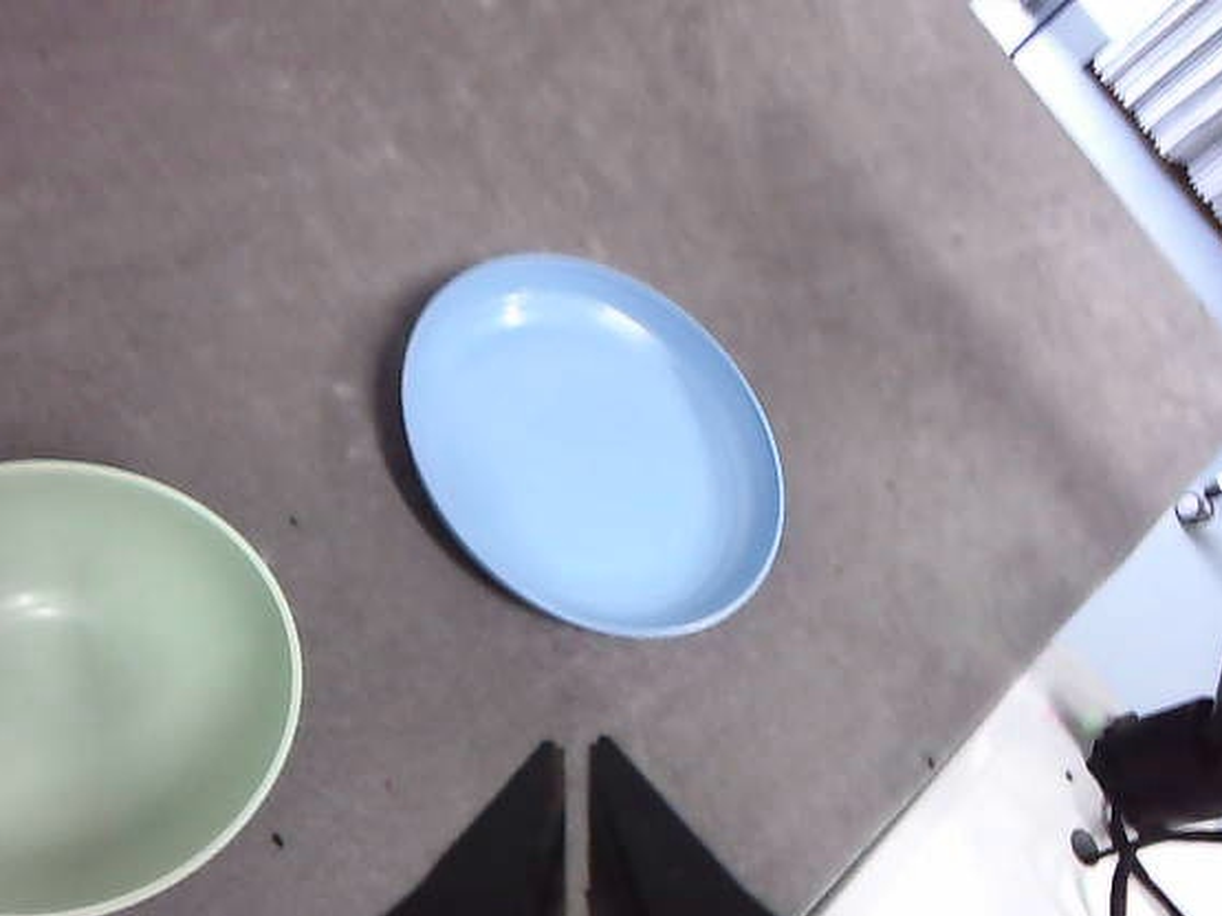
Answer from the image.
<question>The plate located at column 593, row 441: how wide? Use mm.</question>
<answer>200 mm</answer>
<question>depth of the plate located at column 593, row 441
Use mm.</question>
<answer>486 mm</answer>
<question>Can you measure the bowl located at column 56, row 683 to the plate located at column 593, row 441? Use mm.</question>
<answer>254 mm</answer>
